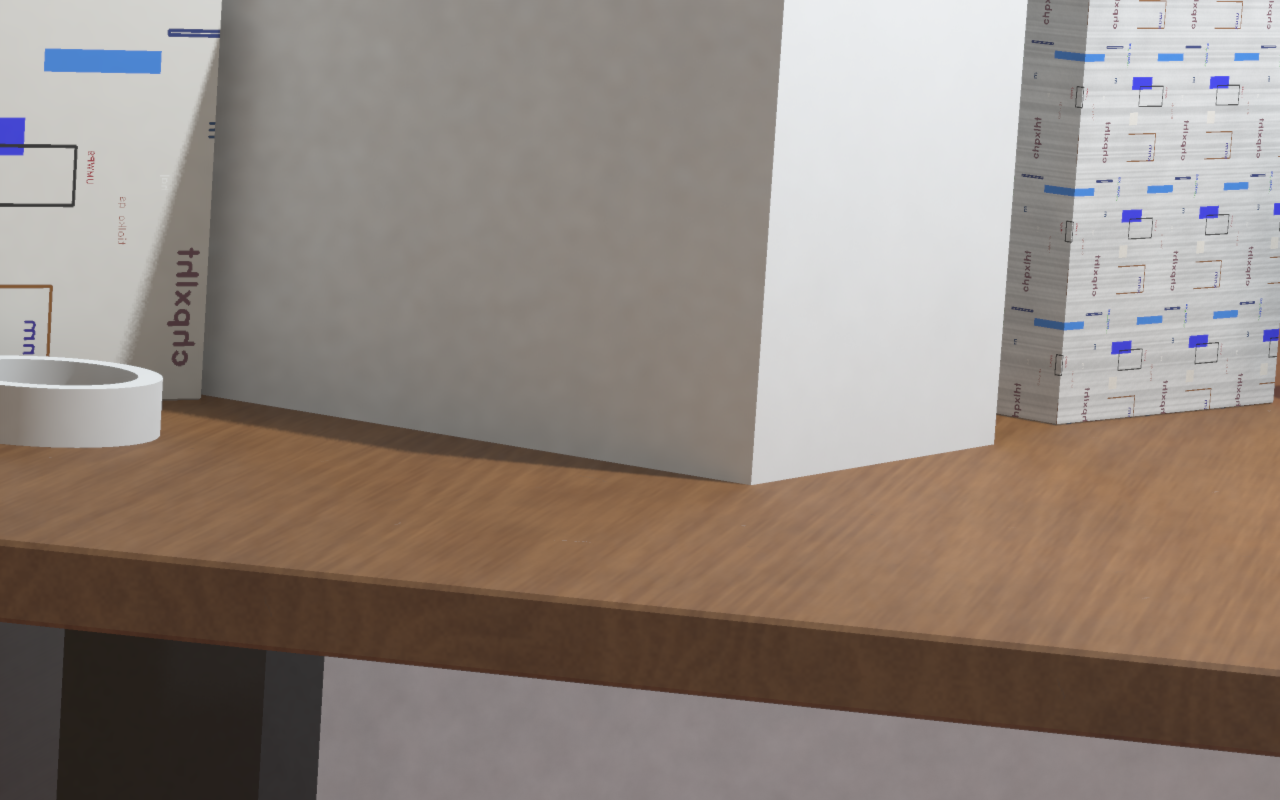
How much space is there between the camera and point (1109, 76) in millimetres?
2163

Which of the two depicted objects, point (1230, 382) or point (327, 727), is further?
point (327, 727)

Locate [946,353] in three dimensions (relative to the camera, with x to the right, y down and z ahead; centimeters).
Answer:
(13.3, -2.0, 205.1)

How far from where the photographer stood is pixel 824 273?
77.10 inches

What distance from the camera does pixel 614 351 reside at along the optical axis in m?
1.965

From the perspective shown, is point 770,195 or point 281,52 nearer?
point 770,195

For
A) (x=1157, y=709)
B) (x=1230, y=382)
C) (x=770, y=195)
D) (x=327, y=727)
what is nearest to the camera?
(x=1157, y=709)

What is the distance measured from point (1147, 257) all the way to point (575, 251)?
13.87 inches

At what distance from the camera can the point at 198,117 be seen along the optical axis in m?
2.051

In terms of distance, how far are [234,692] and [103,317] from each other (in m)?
2.031

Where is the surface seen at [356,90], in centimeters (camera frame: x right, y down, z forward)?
(-12.2, -13.3, 202.9)

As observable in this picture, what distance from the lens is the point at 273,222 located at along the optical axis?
2.060 m

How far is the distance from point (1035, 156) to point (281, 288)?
36.1 cm

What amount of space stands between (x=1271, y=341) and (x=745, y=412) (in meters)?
0.448

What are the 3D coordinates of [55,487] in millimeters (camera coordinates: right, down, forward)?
(-224, 34, 1811)

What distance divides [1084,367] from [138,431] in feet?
1.574

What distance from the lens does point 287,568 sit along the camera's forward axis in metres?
1.669

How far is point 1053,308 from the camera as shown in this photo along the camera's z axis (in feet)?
7.112

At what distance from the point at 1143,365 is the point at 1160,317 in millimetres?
25

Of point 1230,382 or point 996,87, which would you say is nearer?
point 996,87

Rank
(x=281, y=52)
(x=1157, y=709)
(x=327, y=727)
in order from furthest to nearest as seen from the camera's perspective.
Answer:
(x=327, y=727)
(x=281, y=52)
(x=1157, y=709)

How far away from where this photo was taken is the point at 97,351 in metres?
2.041

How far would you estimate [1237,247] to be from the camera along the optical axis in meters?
2.259
